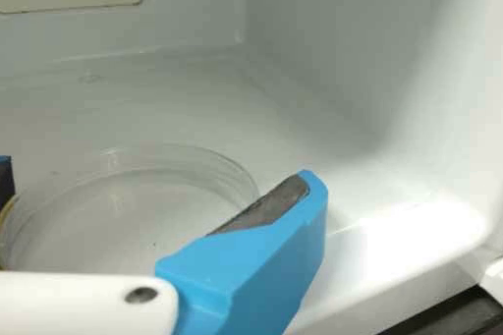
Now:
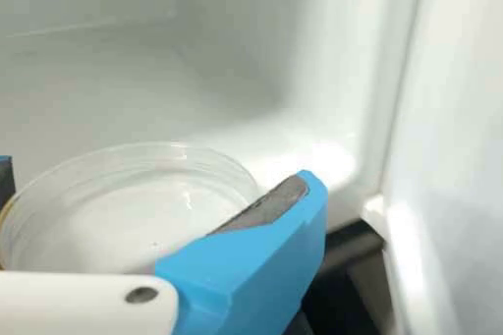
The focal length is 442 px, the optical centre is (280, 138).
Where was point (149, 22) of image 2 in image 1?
[217, 47]
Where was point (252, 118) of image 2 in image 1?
[345, 159]
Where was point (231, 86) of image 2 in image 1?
[314, 122]
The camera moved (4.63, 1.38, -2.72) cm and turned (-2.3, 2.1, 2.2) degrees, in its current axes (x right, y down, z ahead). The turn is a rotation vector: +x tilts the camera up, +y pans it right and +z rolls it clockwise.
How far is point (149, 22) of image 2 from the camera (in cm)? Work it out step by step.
Match in image 1: (217, 47)
Lens distortion: small
With the camera's turn undone = (217, 47) rotated by (2.3, -2.1, -2.2) degrees = (196, 31)
Shift in x = 196 − 149 = 47 px
Pixels from centre = 196 − 280 = -84 px
Depth = (focal length × move right − pixels from centre × move ahead) ÷ shift = (442 × 4.63 − (-84) × (-2.72)) ÷ 47 = (2046.46 − 228.48) ÷ 47 = 1817.98 ÷ 47 = 38.7 cm
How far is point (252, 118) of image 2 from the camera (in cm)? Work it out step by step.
Match in image 1: (345, 159)
Lens distortion: small
With the camera's turn undone = (345, 159) rotated by (2.3, -2.1, -2.2) degrees = (329, 139)
Shift in x = 329 − 252 = 77 px
Pixels from centre = 329 − 280 = 49 px
Depth = (focal length × move right − pixels from centre × move ahead) ÷ shift = (442 × 4.63 − 49 × (-2.72)) ÷ 77 = (2046.46 − (-133.28)) ÷ 77 = 2179.74 ÷ 77 = 28.3 cm
